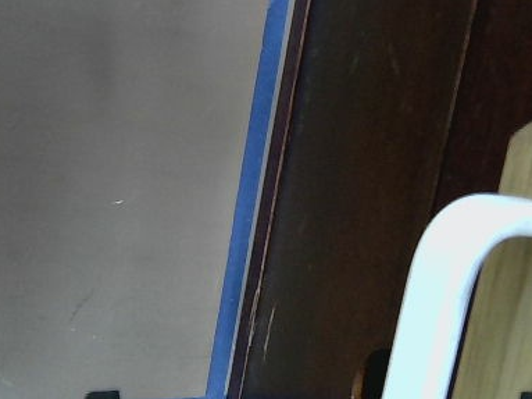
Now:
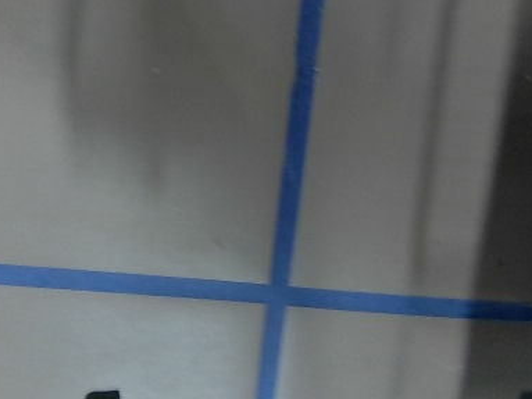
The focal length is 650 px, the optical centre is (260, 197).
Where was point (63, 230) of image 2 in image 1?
out of view
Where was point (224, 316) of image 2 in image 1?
out of view
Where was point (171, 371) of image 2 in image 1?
out of view
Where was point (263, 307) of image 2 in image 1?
out of view
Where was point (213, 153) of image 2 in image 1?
out of view
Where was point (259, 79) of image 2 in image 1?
out of view
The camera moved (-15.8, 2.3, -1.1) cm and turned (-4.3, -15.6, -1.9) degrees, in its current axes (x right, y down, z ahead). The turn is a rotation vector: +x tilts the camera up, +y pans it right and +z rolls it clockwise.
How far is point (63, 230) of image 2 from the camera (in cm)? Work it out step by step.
Same point in image 1: out of view, so can't triangulate
Depth by eye ≈ 30.5 cm
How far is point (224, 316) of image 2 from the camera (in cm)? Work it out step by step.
Same point in image 1: out of view, so can't triangulate
Depth by eye ≈ 32.3 cm
